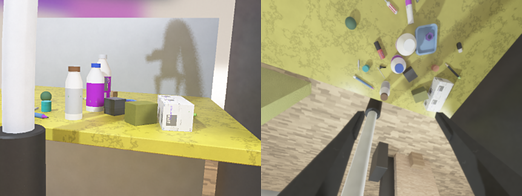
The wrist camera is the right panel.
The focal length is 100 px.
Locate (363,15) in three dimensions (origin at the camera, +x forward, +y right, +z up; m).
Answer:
(0.381, -0.105, 0.310)

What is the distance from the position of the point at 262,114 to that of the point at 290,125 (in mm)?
1070

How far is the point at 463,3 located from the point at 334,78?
0.605m

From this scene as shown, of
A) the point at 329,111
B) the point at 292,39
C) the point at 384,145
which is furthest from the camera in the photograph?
the point at 384,145

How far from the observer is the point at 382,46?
0.430m

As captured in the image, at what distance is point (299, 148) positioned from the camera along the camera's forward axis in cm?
193.6

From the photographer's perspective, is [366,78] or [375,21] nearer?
[375,21]

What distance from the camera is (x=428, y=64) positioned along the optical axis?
1.527 ft

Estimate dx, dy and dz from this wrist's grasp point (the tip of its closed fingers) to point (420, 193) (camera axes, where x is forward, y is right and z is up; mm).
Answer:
(1458, 442, -1450)

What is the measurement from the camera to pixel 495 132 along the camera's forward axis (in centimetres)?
45.2

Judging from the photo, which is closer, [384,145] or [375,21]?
[375,21]

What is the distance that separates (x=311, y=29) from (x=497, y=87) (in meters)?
0.877

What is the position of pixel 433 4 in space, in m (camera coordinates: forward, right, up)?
(0.365, 0.152, 0.337)

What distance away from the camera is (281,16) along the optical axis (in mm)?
383

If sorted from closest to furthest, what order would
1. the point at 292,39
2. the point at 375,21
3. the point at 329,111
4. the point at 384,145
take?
1. the point at 375,21
2. the point at 292,39
3. the point at 329,111
4. the point at 384,145

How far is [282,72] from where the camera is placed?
48.66 inches

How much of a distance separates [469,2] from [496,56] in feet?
0.855

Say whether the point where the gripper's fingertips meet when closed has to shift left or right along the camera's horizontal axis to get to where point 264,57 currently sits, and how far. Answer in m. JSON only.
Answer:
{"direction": "left", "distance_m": 0.575}

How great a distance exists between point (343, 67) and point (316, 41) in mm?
138

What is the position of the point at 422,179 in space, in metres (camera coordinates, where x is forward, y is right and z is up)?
(1.759, 0.541, -1.403)

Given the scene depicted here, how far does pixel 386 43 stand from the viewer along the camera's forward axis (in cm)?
42.6

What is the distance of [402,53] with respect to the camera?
1.060 ft

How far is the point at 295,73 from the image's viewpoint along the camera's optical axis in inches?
49.03

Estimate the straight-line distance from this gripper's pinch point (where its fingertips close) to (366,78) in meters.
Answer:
0.423

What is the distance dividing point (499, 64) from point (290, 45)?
0.997m

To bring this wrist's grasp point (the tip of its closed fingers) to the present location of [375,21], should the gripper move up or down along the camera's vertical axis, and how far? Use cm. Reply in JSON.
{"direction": "up", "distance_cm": 31.1}

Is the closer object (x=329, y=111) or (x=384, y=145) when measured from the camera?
(x=329, y=111)
